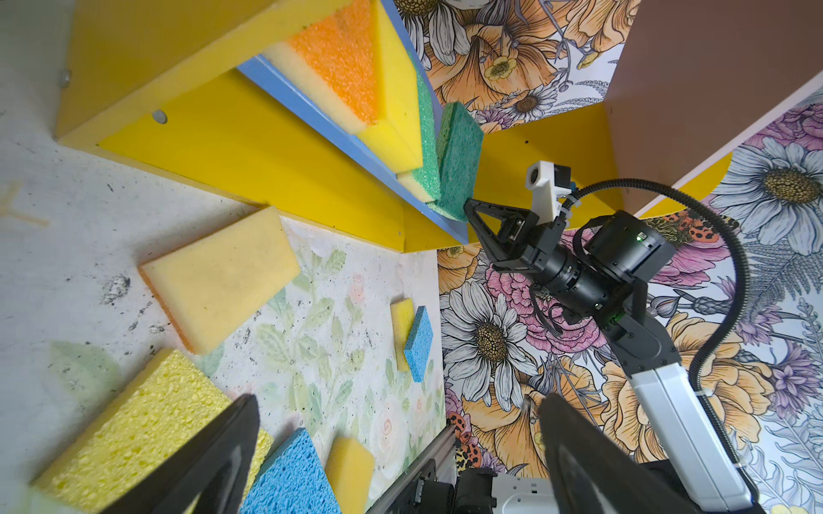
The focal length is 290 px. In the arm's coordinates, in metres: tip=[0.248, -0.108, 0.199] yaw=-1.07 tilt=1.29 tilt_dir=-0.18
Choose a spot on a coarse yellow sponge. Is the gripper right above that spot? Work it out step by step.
Coarse yellow sponge: pixel (169, 402)
Going straight down, the gripper lands at: (97, 397)
Error right in the picture ≈ 0.032 m
Error up in the picture ≈ -0.005 m
Picture right, in the arm's axes = (cos(yaw), sin(yaw)) = (cos(-1.07), sin(-1.07)) = (0.480, -0.877)
Picture up, in the arm's axes = (-sin(yaw), cos(yaw)) = (0.877, 0.480)
Move = error right × picture right + error up × picture up = 0.032 × (0.480, -0.877) + (-0.005) × (0.877, 0.480) = (0.011, -0.030) m
New position = tip + move = (0.248, -0.108) + (0.011, -0.030) = (0.259, -0.138) m
Distance to move = √(0.011² + (-0.030)²) = 0.032 m
Lined up (within 0.02 m)? 0.032 ≥ 0.02, so no
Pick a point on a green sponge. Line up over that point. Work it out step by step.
Green sponge: pixel (461, 134)
Going straight down, the gripper lands at: (97, 397)
Error right in the picture ≈ 0.178 m
Error up in the picture ≈ 0.250 m
Picture right, in the arm's axes = (cos(yaw), sin(yaw)) = (cos(-1.07), sin(-1.07)) = (0.480, -0.877)
Picture up, in the arm's axes = (-sin(yaw), cos(yaw)) = (0.877, 0.480)
Move = error right × picture right + error up × picture up = 0.178 × (0.480, -0.877) + 0.250 × (0.877, 0.480) = (0.305, -0.036) m
New position = tip + move = (0.248, -0.108) + (0.305, -0.036) = (0.553, -0.144) m
Distance to move = √(0.305² + (-0.036)²) = 0.307 m
Lined up to begin with (within 0.02 m)? 0.307 ≥ 0.02, so no
